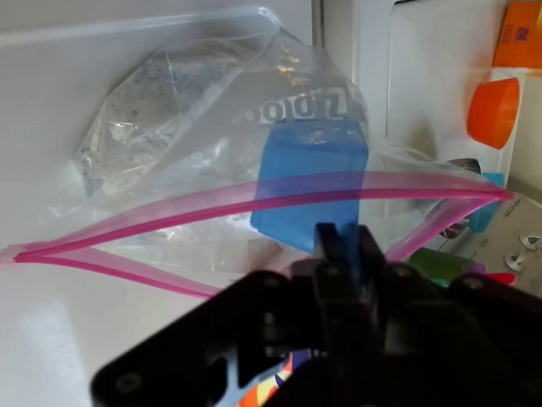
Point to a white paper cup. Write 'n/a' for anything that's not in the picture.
n/a

Depth reading at the blue plastic scoop at (301, 219) in millimeters? Write 'n/a' for anything that's not in the picture.
183 millimeters.

